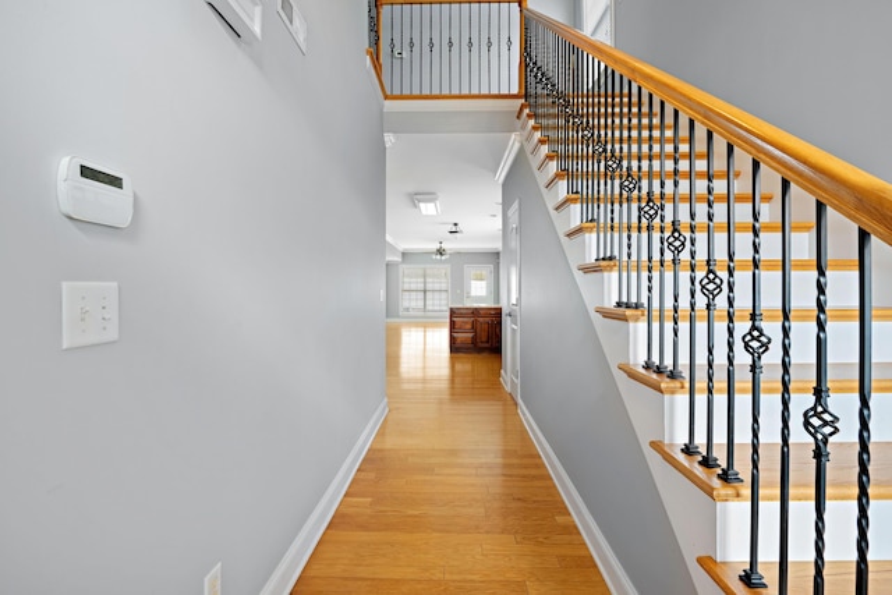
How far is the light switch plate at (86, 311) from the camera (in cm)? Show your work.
Edge pixels: (88, 281), (88, 346)
True span ~ 11.6 cm
Span in the image = 346 - 281 = 65 px
Focal length ~ 430 px
Distance = focal length * true span / span in the image = 430 * 11.6 / 65 = 76.7 cm
